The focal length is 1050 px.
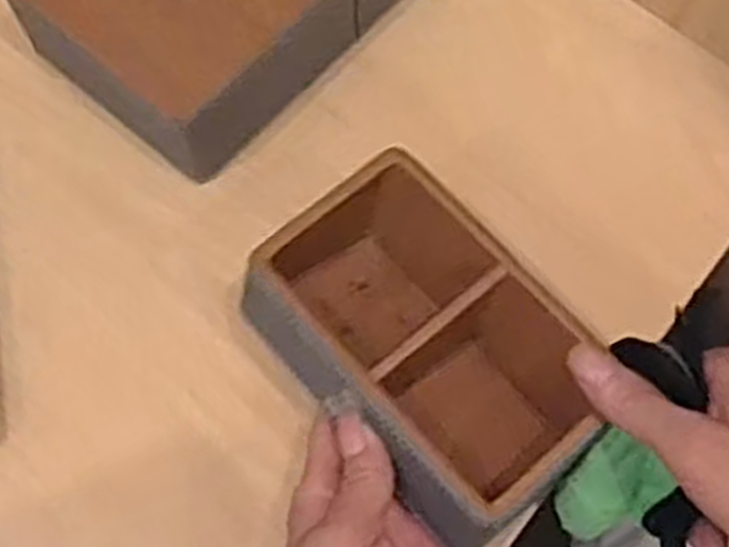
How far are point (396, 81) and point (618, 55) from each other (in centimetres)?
12.9

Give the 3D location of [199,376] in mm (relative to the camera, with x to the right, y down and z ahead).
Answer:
(-80, 50, 525)

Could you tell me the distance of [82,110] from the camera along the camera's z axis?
57.6 centimetres

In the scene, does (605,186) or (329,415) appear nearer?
(329,415)

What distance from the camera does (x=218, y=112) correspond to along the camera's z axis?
514mm

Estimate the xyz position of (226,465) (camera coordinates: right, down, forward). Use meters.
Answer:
(-0.064, 0.091, 0.512)

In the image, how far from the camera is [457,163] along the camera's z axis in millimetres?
566

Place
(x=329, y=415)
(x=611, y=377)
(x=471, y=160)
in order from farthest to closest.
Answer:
(x=471, y=160) → (x=329, y=415) → (x=611, y=377)

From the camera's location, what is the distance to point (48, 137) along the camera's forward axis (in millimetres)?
573

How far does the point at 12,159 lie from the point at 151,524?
20.7cm

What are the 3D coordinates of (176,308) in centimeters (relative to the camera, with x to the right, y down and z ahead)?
(-9.3, 1.7, 53.7)

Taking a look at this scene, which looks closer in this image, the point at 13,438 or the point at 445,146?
the point at 13,438

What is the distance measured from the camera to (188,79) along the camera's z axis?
0.512 meters

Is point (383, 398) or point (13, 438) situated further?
point (13, 438)

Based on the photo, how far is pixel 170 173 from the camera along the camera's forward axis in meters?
0.560

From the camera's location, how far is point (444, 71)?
586 mm

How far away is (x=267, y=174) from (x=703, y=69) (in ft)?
0.839

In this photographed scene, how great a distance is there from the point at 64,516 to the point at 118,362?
0.247 ft

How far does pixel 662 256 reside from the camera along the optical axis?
21.42 inches

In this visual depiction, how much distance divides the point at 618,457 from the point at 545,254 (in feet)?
0.442

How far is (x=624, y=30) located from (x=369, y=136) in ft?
0.537

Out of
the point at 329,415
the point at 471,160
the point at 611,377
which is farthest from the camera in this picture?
the point at 471,160

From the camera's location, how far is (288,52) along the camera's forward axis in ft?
1.737
